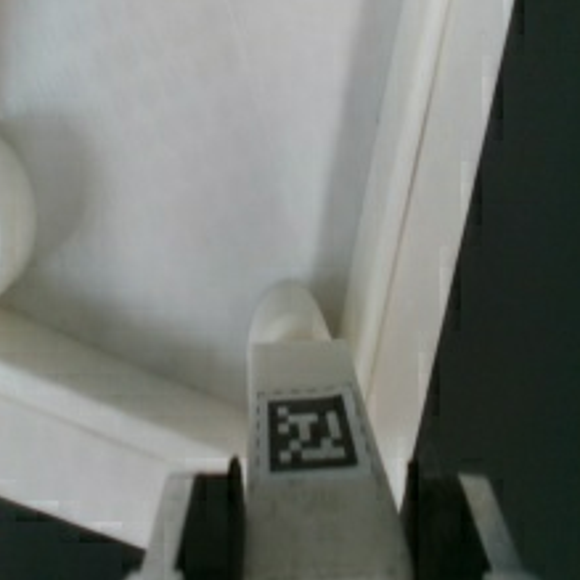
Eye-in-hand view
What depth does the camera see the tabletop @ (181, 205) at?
16.2 cm.
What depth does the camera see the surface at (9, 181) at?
14.6 cm.
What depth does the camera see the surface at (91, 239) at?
16.1 cm.
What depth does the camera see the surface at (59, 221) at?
15.9 cm.
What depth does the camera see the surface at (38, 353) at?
15.0 cm.
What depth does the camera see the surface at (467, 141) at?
14.1 cm.
